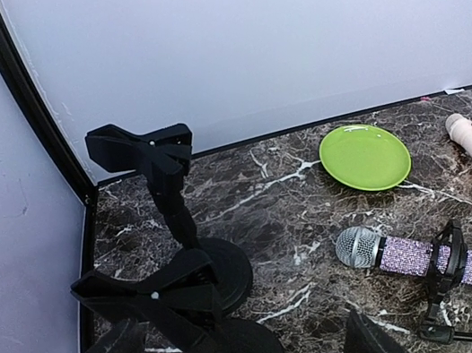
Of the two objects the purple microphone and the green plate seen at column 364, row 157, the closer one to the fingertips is the purple microphone.
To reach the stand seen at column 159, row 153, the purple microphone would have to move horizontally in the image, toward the left.
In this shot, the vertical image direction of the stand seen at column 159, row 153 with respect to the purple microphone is up.
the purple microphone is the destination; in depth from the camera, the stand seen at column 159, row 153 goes farther
